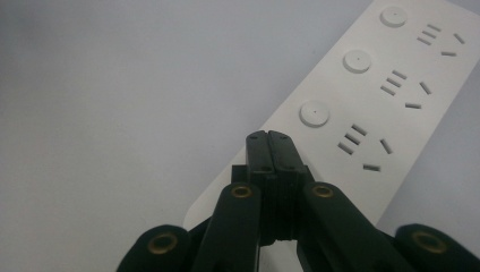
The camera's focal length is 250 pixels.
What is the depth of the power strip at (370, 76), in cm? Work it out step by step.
True size: about 6.7 cm
Endpoints: (333, 48), (435, 126)
Apparent size = sqrt((435 - 333)^2 + (126 - 48)^2) = 128 px
Depth = focal length * true size / apparent size = 250 * 6.7 / 128 = 13.1 cm
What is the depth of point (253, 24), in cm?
19.8
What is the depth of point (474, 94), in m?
0.165
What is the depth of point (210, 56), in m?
0.187
